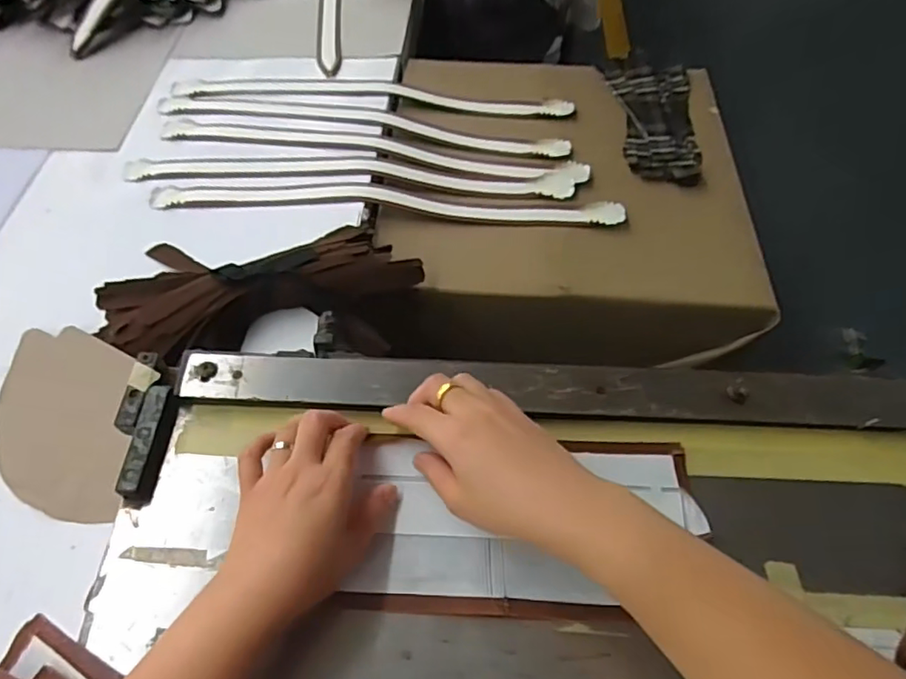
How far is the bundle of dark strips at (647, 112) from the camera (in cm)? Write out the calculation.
Endpoints: (639, 54), (671, 182)
True size ≈ 17.8 cm
Size in the image = √((671 − 639)² + (182 − 54)²) = 132 px
Focal length ≈ 590 px
Distance from the camera = focal length × true size / size in the image = 590 × 17.8 / 132 = 79.6 cm
